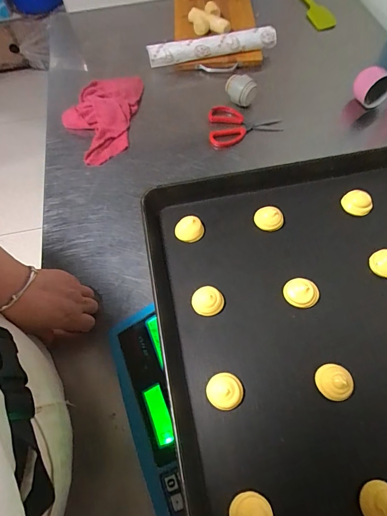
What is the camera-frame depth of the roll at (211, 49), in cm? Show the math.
Opposite edges: (149, 57), (276, 36)
Real span across the line of sight ≈ 26.4 cm
Span in the image = √((276 - 149)² + (57 - 36)²) = 129 px
Focal length ≈ 330 px
Distance = focal length × real span / span in the image = 330 × 26.4 / 129 = 67.5 cm
